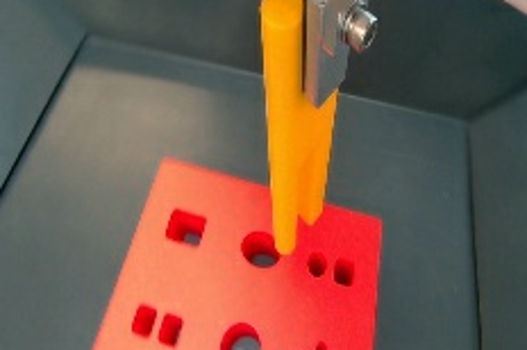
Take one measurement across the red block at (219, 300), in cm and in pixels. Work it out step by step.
Real size ~ 23.0 cm
Edge pixels: (114, 293), (373, 312)
Size in pixels = sqrt((373 - 114)**2 + (312 - 293)**2) = 260 px
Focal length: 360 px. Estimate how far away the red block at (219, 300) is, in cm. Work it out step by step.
Depth = focal length * real size / size in pixels = 360 * 23.0 / 260 = 31.8 cm
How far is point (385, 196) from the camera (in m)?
0.410
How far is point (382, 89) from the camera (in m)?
0.455
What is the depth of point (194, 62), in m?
0.492
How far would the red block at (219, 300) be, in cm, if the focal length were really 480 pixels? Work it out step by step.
Depth = focal length * real size / size in pixels = 480 * 23.0 / 260 = 42.5 cm
